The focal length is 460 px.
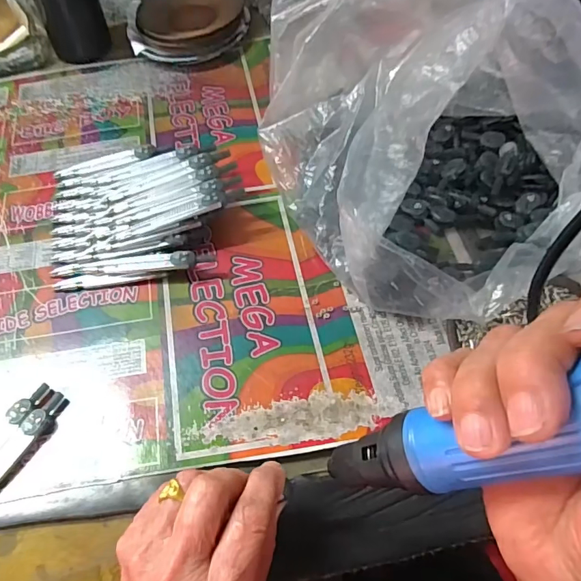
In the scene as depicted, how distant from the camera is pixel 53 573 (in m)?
0.234

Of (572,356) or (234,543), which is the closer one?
(572,356)

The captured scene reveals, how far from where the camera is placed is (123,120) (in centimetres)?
47.1

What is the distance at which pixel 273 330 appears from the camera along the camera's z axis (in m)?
0.334

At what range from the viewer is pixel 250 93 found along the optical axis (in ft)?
1.620

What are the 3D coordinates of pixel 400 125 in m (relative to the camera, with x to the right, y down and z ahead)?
(0.076, -0.115, 0.358)

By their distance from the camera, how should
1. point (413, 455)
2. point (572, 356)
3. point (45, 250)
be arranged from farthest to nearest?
point (45, 250)
point (413, 455)
point (572, 356)

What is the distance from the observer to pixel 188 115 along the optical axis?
1.559ft

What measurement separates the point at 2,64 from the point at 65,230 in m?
0.258

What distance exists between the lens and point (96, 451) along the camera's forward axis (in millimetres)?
271

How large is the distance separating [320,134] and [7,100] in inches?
13.56

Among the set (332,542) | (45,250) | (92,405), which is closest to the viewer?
(332,542)

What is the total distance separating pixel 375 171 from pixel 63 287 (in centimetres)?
25.7

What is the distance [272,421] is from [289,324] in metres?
0.077

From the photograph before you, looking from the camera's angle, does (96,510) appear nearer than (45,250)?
Yes

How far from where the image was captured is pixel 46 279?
35.7 cm

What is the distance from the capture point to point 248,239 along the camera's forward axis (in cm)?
38.3

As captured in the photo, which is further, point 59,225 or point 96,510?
point 59,225

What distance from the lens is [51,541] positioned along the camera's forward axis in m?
0.244

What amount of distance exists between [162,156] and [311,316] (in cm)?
19.8

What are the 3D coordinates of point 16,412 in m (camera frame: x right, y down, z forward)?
(-0.185, 0.082, 0.281)

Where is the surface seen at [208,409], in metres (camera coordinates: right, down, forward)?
(-0.056, 0.081, 0.294)

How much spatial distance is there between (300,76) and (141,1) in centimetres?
27.3
